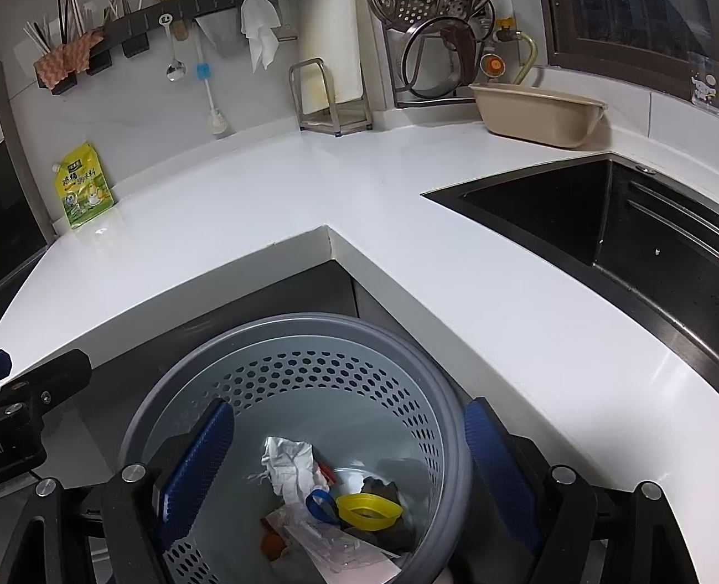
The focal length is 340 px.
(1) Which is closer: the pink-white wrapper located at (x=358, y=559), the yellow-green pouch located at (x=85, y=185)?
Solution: The pink-white wrapper.
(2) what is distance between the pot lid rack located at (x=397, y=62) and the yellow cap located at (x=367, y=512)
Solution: 705mm.
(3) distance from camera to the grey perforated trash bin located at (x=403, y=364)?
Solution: 251mm.
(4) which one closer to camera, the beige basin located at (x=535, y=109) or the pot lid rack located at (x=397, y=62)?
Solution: The beige basin.
